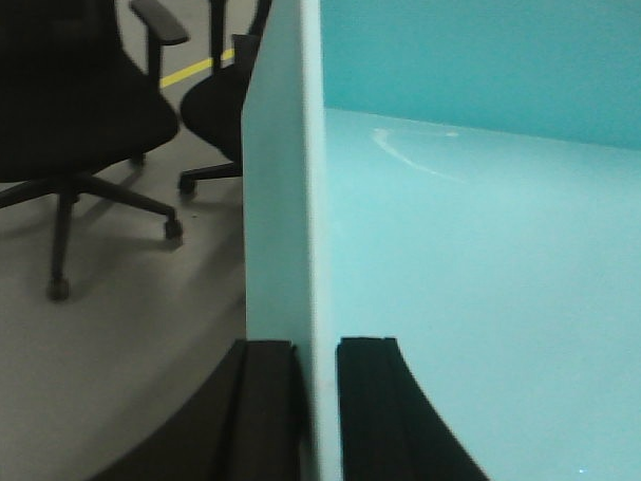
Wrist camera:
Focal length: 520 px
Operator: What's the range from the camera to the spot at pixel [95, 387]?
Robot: About 123.8 centimetres.
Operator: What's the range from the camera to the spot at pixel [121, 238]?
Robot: About 157.7 centimetres.
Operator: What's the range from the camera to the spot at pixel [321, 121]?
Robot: About 12.0 centimetres.
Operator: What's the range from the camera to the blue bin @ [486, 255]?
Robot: About 24.0 centimetres.
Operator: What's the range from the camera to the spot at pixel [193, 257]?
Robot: About 157.3 centimetres.
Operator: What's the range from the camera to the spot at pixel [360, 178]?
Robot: About 24.4 centimetres.
